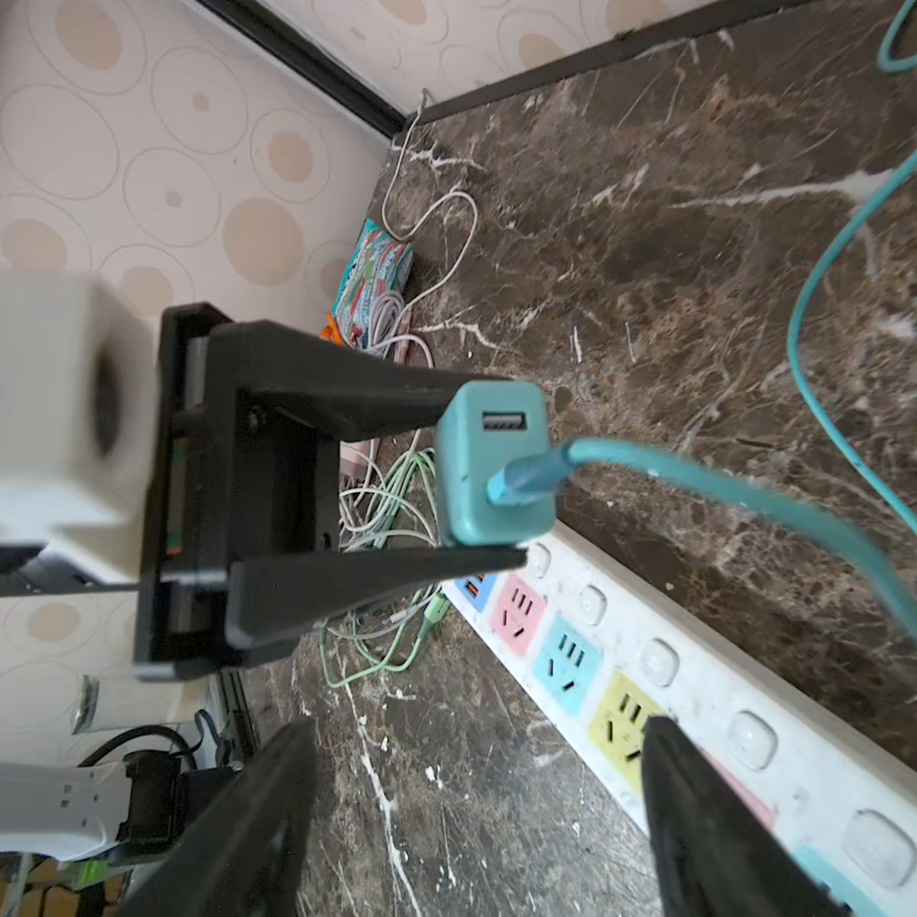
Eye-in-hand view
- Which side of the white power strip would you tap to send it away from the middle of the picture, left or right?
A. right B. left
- B.
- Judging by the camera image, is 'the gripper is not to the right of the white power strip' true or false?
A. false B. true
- B.
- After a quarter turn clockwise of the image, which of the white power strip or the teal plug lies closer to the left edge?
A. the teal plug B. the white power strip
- B.
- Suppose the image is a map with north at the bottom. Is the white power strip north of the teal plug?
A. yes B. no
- A.
